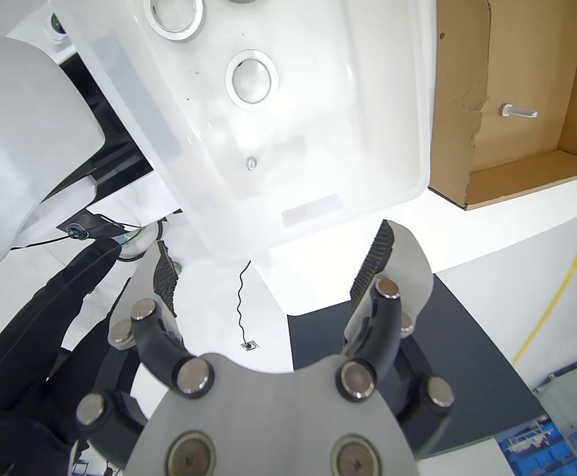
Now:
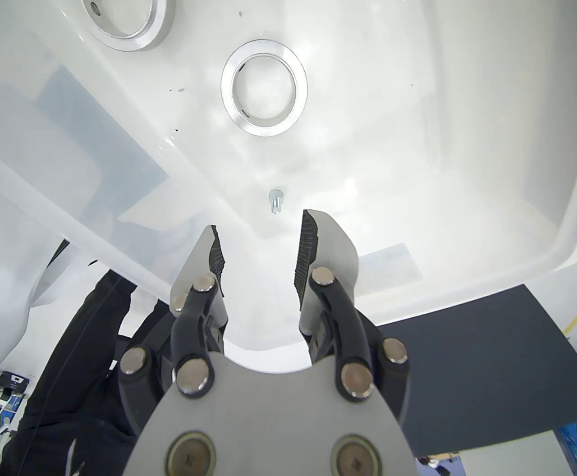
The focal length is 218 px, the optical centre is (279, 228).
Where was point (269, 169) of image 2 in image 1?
[249, 138]
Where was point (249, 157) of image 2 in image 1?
[236, 126]
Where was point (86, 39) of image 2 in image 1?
[141, 27]
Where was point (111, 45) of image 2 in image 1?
[158, 34]
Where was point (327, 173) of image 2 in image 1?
[289, 146]
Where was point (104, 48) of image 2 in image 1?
[152, 35]
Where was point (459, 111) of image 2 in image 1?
[373, 113]
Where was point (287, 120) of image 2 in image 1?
[264, 102]
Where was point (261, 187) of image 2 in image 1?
[241, 151]
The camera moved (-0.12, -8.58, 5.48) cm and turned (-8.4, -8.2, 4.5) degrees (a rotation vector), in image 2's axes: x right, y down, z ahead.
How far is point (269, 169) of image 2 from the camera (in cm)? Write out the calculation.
In image 1: (249, 138)
Lens distortion: small
Corrected for the turn = (249, 138) rotated by (8.4, 8.2, -4.5) degrees = (271, 101)
Disparity in y = 101 - 169 = -68 px
Pixels from centre = 101 - 228 = -127 px
Depth = (focal length * move down - pixels from centre * move ahead) / disparity = (218 * (-8.58) - (-127) * 5.48) / (-68) = (-1870.44 - (-695.96)) / (-68) = -1174.48 / (-68) = 17.3 cm
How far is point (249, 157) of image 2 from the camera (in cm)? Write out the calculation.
In image 1: (236, 126)
Lens distortion: small
Corrected for the turn = (236, 126) rotated by (8.4, 8.2, -4.5) degrees = (256, 89)
Disparity in y = 89 - 157 = -68 px
Pixels from centre = 89 - 228 = -139 px
Depth = (focal length * move down - pixels from centre * move ahead) / disparity = (218 * (-8.58) - (-139) * 5.48) / (-68) = (-1870.44 - (-761.72)) / (-68) = -1108.72 / (-68) = 16.3 cm
